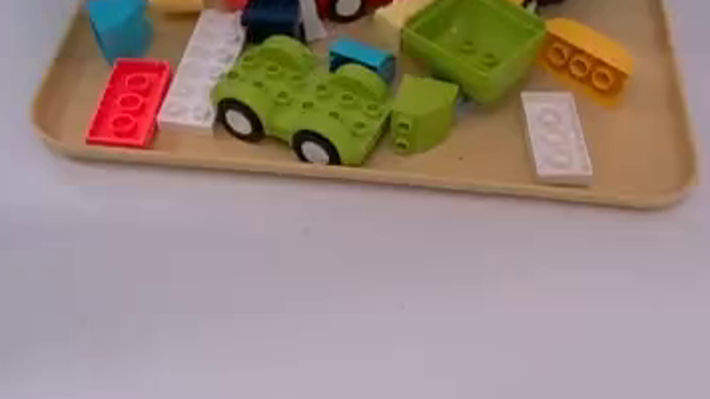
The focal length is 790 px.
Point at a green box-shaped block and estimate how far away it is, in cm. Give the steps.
Location: (475, 38)
Edge pixels: (429, 5), (526, 72)
Apparent size = √((526 − 429)² + (72 − 5)²) = 118 px
Actual size ≈ 7.2 cm
Depth = focal length × actual size ÷ apparent size = 790 × 7.2 ÷ 118 = 48.2 cm
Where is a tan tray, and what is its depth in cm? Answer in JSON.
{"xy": [639, 138], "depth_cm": 47.2}
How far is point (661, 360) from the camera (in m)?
0.39
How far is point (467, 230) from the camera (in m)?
0.43
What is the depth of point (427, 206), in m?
0.43
